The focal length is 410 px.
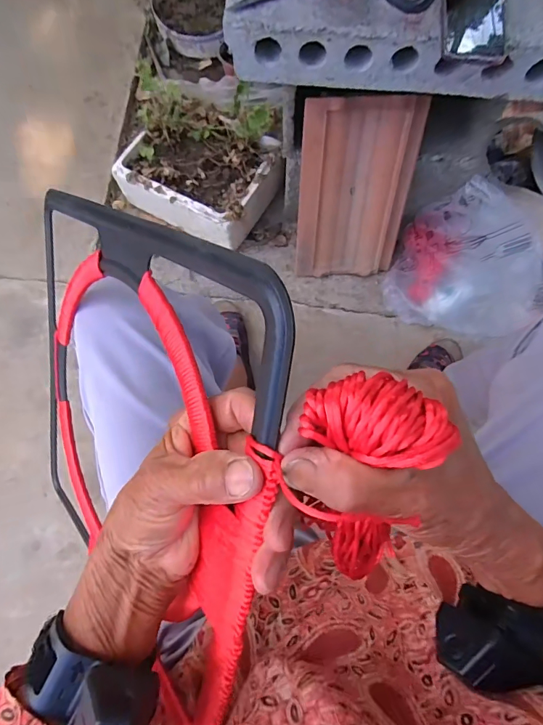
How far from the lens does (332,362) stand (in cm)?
79.6

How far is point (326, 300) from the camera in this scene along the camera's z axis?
88.3cm

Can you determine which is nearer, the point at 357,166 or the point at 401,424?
the point at 401,424

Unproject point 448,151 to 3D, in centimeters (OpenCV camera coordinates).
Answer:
(33.3, -39.6, 76.8)

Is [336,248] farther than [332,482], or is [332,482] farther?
[336,248]

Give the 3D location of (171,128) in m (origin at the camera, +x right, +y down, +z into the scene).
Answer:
(-0.216, -0.504, 0.884)

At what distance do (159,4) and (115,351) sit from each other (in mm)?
1175

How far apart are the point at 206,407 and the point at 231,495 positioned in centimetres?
5.4

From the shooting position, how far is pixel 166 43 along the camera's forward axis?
3.467ft

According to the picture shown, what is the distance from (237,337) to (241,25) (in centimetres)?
46.5

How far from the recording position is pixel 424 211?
0.879 metres

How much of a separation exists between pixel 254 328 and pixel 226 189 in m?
0.298

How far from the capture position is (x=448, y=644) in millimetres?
219

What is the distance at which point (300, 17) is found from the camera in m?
0.531

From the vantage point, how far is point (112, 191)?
3.148 feet

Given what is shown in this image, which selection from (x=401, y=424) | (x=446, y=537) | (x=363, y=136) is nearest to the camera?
(x=401, y=424)

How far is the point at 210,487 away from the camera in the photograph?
0.598 feet

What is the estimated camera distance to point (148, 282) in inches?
9.53

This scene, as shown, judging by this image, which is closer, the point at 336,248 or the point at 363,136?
the point at 363,136

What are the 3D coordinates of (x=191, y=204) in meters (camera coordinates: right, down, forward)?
(-0.163, -0.320, 0.830)

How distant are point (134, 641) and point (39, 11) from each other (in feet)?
4.918

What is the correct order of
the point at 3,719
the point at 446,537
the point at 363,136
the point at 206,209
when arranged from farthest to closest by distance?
the point at 206,209, the point at 363,136, the point at 3,719, the point at 446,537

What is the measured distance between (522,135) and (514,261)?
0.521 meters
